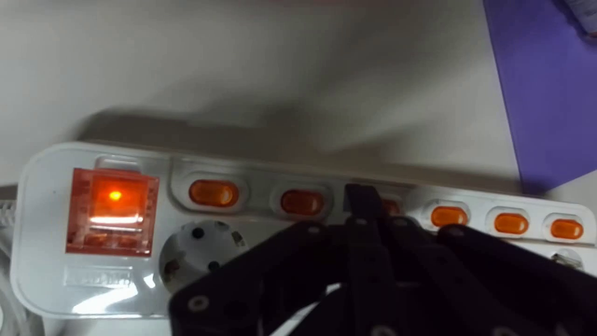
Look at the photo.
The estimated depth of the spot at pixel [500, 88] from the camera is 9.2 in.
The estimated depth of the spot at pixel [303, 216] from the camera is 6.3 in.
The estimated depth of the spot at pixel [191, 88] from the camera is 7.3 in.
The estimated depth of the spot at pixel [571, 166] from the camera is 10.0 in.
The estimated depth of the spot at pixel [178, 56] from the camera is 7.1 in.
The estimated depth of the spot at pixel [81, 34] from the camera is 6.7 in.
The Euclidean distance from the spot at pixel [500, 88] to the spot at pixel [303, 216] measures 6.7 in.
